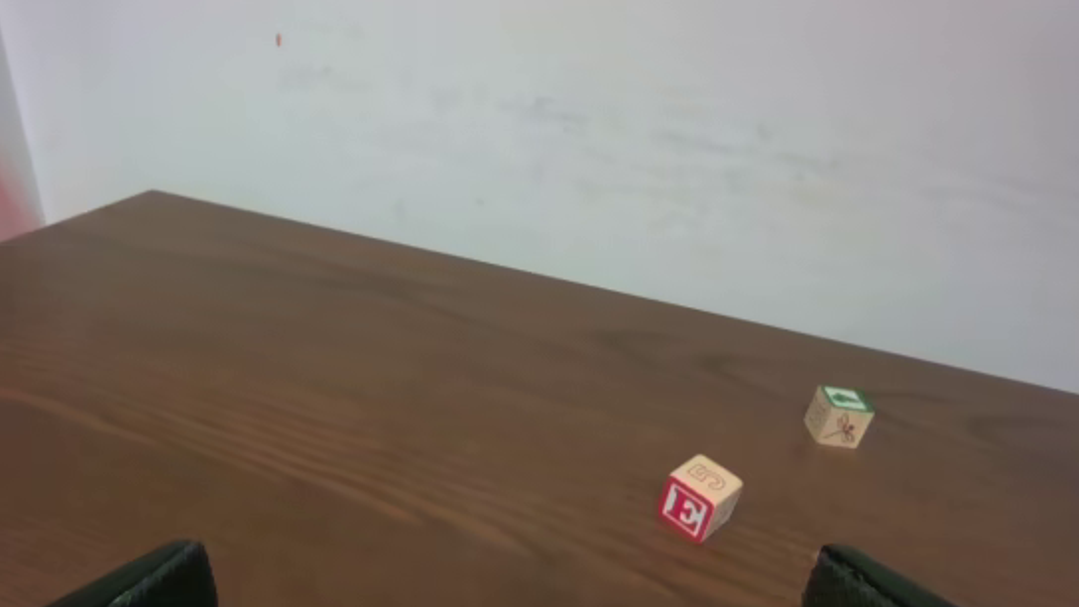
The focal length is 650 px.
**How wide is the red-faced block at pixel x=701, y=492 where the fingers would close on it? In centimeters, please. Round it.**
4

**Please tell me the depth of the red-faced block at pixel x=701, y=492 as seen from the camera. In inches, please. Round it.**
13

